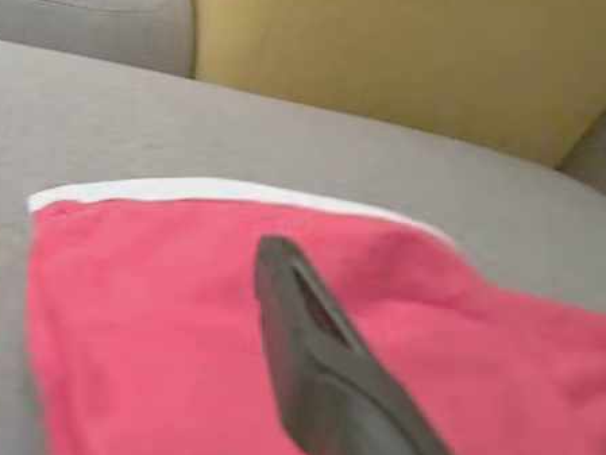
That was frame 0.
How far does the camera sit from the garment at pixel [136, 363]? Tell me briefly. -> Roughly 6.8 inches from the viewpoint.
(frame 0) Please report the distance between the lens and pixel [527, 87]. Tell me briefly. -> Around 21.8 inches.
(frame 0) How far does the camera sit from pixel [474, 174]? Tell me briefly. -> 17.7 inches or so.
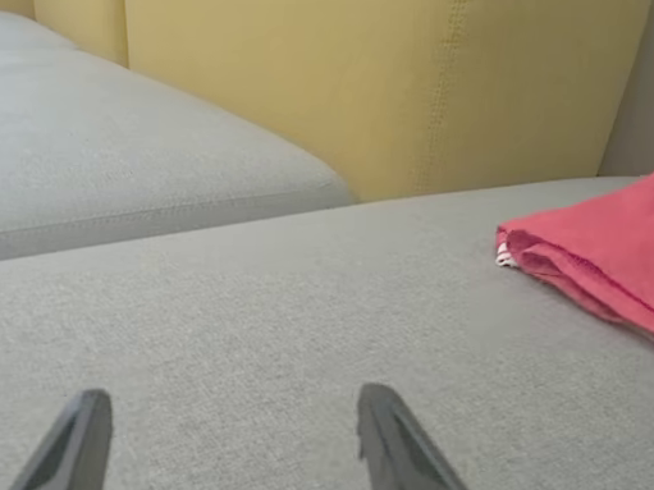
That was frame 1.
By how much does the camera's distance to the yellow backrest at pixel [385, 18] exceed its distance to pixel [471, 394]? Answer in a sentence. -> That's about 18.5 inches.
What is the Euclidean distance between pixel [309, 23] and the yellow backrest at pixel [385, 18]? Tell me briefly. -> About 6.2 inches, straight-line.
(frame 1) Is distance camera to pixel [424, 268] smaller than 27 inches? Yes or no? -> yes
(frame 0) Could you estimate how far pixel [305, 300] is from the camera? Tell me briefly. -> 3.9 inches from the camera.
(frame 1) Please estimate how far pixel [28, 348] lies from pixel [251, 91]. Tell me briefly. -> roughly 31.5 inches
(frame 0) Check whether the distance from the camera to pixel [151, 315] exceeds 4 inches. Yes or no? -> yes
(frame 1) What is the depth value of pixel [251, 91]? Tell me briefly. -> About 40.1 inches.
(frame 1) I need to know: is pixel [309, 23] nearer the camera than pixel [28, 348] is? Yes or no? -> no
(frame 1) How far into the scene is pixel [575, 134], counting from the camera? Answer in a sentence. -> That's 32.3 inches.
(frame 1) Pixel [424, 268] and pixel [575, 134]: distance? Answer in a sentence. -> I'd say 20.1 inches.
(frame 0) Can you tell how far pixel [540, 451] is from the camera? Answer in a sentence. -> I'd say 7.9 inches.
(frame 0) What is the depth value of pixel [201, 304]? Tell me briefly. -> 7.7 inches.
